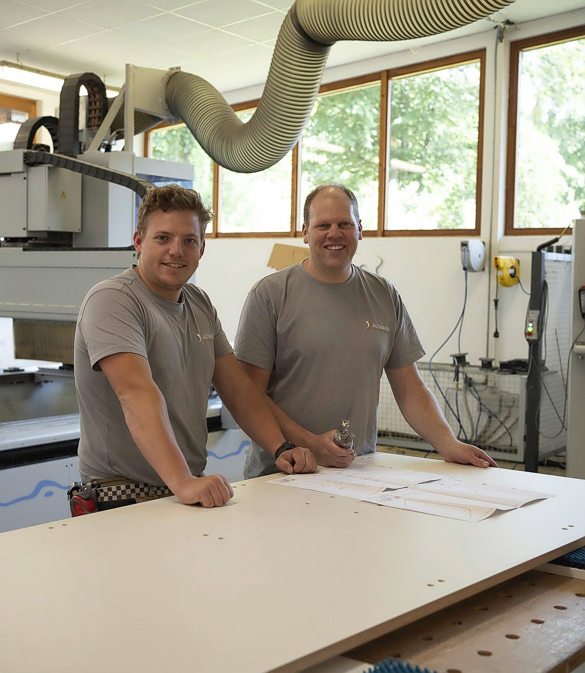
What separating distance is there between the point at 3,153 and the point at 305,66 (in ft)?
4.76

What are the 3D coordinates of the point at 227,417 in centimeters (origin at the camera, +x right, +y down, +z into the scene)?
(-28, 34, 311)

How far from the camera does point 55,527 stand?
1.35 m

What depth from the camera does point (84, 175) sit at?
10.2 ft

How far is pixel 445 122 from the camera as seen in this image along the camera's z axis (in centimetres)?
571

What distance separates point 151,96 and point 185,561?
107 inches

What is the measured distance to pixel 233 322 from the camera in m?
7.07

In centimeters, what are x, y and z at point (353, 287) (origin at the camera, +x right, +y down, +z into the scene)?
(18, -14, 211)

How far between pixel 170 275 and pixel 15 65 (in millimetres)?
5737

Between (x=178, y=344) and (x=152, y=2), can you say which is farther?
(x=152, y=2)

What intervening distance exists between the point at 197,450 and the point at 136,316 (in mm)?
379

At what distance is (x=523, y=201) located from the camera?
5.37 m

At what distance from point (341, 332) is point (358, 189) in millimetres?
4486

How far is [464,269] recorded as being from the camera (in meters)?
5.41

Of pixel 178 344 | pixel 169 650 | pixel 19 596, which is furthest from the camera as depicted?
pixel 178 344

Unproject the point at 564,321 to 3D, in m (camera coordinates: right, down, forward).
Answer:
(1.83, -0.10, 4.96)

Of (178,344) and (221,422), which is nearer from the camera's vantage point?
(178,344)

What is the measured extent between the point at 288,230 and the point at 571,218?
2.59 meters

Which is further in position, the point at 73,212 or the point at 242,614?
the point at 73,212

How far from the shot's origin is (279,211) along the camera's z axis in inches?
273

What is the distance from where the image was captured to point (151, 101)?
11.2ft

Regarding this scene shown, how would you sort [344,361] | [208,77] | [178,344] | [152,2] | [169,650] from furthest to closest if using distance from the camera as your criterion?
1. [208,77]
2. [152,2]
3. [344,361]
4. [178,344]
5. [169,650]

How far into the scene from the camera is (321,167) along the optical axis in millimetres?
6559
